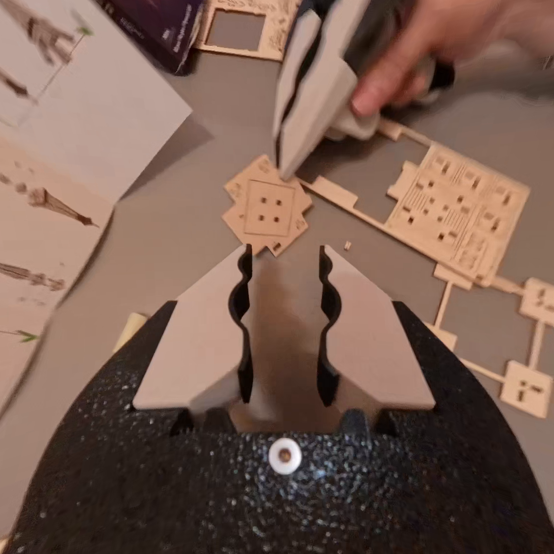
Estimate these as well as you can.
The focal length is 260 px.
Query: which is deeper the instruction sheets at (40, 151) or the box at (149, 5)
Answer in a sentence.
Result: Of the instruction sheets at (40, 151) and the box at (149, 5), the more distant from the viewpoint is the box.
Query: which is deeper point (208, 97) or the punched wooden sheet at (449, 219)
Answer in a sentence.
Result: Of point (208, 97) and the punched wooden sheet at (449, 219), the more distant from the viewpoint is point (208, 97).
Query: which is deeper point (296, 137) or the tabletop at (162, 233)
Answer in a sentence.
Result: Of point (296, 137) and the tabletop at (162, 233), the more distant from the viewpoint is the tabletop at (162, 233).
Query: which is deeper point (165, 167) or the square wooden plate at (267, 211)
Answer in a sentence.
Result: Of point (165, 167) and the square wooden plate at (267, 211), the more distant from the viewpoint is point (165, 167).
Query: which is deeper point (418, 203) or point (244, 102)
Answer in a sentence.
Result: Of point (418, 203) and point (244, 102), the more distant from the viewpoint is point (244, 102).
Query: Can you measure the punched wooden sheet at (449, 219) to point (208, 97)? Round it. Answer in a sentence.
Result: The actual distance between the punched wooden sheet at (449, 219) and point (208, 97) is close to 0.21 meters.
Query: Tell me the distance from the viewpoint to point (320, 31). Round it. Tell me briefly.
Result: Point (320, 31) has a depth from the camera of 0.15 meters.
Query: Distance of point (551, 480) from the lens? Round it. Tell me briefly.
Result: The distance from the camera to point (551, 480) is 0.14 meters.
